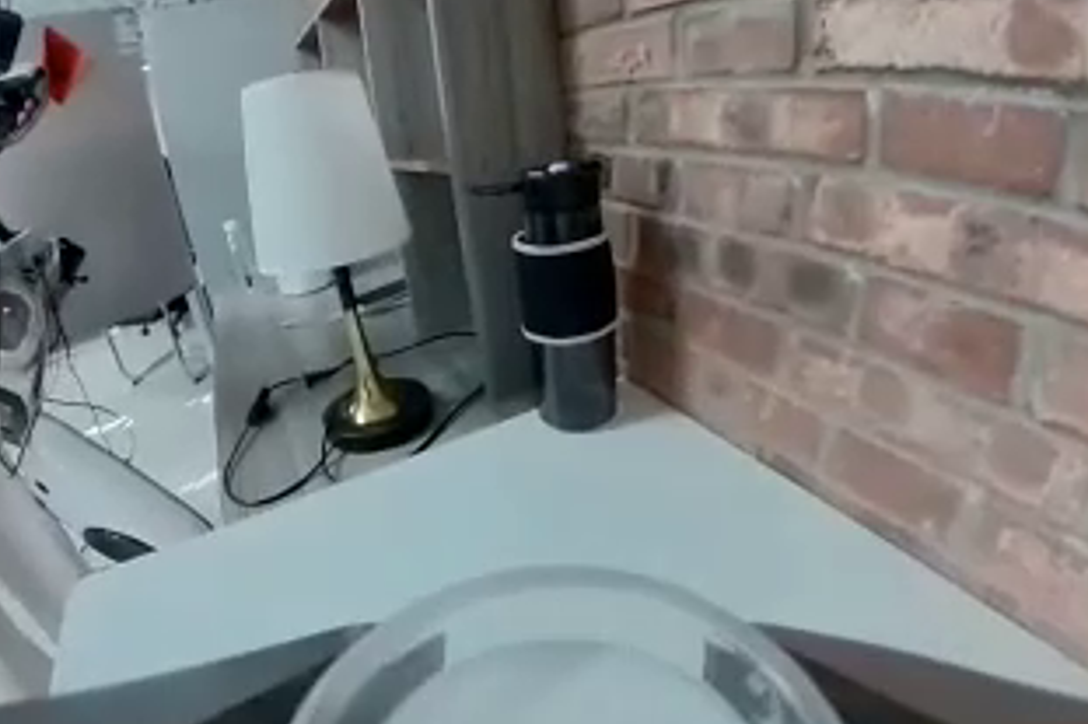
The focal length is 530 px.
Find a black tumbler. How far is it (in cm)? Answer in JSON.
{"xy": [564, 250], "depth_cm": 43.4}
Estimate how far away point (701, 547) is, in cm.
38.1
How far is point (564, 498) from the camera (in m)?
0.443
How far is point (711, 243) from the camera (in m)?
0.431
